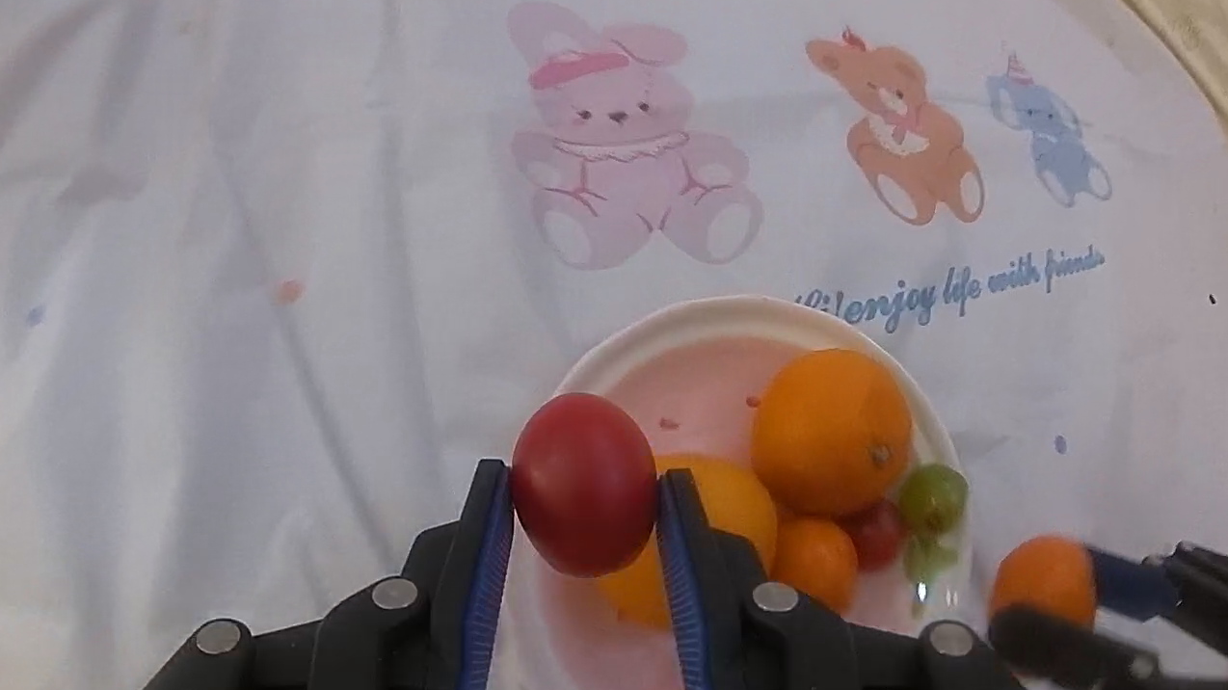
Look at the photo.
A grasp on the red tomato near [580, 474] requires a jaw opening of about 2.8 cm.
